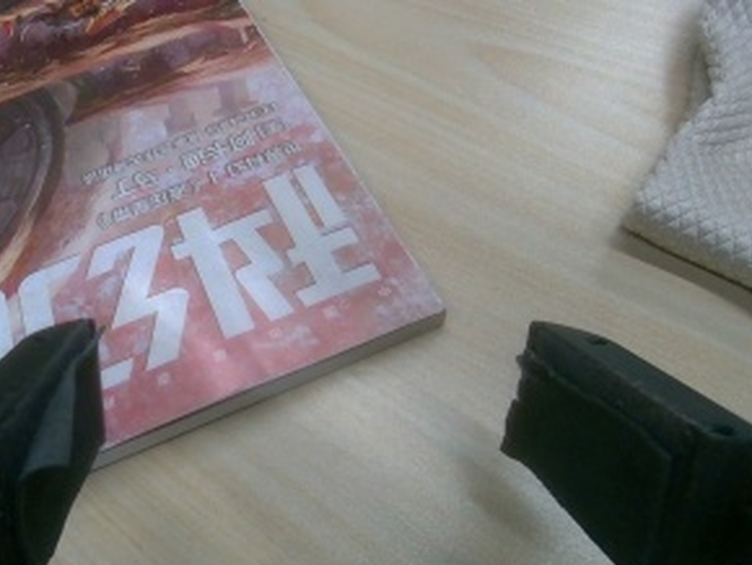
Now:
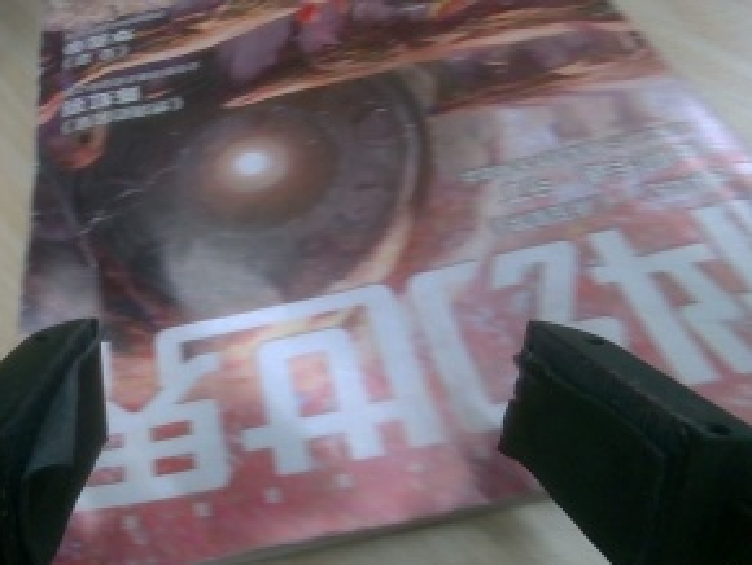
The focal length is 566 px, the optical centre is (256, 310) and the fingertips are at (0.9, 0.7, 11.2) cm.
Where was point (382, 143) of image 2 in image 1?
[21, 158]
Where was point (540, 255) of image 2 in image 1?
[134, 241]
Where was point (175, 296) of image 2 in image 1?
out of view
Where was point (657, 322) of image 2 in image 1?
[215, 286]
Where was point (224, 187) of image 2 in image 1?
out of view
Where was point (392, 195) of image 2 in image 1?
[21, 205]
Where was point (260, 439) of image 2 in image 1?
out of view
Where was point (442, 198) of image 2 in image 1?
[62, 201]
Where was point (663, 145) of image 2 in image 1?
[253, 126]
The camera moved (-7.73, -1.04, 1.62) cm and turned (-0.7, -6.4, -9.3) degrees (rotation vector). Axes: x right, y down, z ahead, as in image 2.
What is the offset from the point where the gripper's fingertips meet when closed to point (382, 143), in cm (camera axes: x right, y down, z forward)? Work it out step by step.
In image 1: (21, 158)
Lens distortion: small
Corrected for the turn = (21, 158) rotated by (0.7, 6.4, 9.3) degrees = (118, 126)
Shift in x = 118 − 382 = -264 px
Pixels from centre = 118 − 256 = -138 px
Depth = (focal length × move right − pixels from centre × move ahead) / shift = (566 × (-7.73) − (-138) × 1.62) / (-264) = (-4375.18 − (-223.56)) / (-264) = -4151.62 / (-264) = 15.7 cm
Right of the camera = (x − centre x) × depth / focal length = (382 − 256) × 15.7 / 566 = 3.5 cm
Down from the camera = (y − centre y) × depth / focal length = (143 − 310) × 15.7 / 566 = -4.6 cm
Offset = (right, down, depth) − fingertips = (3.5, -4.6, 15.7) − (0.9, 0.7, 11.2) = (2.6, -5.3, 4.5) cm
Would the fingertips close on that exact spot? no
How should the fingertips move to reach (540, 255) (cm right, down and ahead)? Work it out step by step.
In image 1: (134, 241)
Lens distortion: small
Corrected for the turn = (134, 241) rotated by (0.7, 6.4, 9.3) degrees = (211, 222)
Shift in x = 211 − 540 = -329 px
Pixels from centre = 211 − 256 = -45 px
Depth = (focal length × move right − pixels from centre × move ahead) / shift = (566 × (-7.73) − (-45) × 1.62) / (-329) = (-4375.18 − (-72.9)) / (-329) = -4302.28 / (-329) = 13.1 cm
Right of the camera = (x − centre x) × depth / focal length = (540 − 256) × 13.1 / 566 = 6.6 cm
Down from the camera = (y − centre y) × depth / focal length = (255 − 310) × 13.1 / 566 = -1.3 cm
Offset = (right, down, depth) − fingertips = (6.6, -1.3, 13.1) − (0.9, 0.7, 11.2) = (5.7, -2.0, 1.9) cm
Would the fingertips close on that exact spot? no
